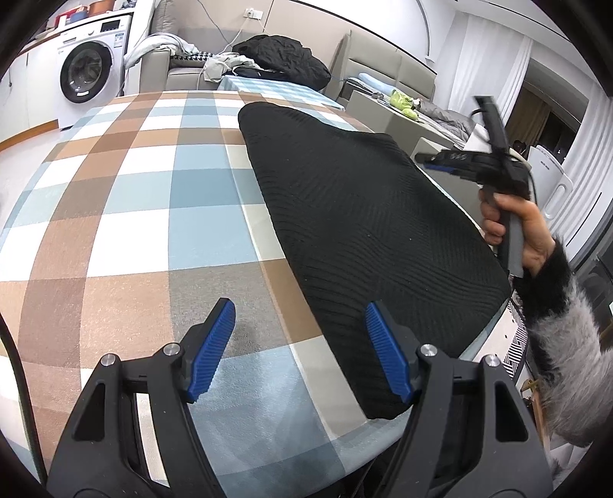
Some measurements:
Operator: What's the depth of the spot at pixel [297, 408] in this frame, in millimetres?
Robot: 110 mm
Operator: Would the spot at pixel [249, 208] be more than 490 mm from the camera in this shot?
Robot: No
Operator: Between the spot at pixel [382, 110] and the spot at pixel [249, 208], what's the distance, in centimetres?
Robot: 105.2 cm
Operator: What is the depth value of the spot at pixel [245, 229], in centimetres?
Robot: 20.2 cm
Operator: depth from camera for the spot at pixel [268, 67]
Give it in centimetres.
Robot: 155.6 cm
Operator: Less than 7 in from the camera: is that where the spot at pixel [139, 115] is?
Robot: No
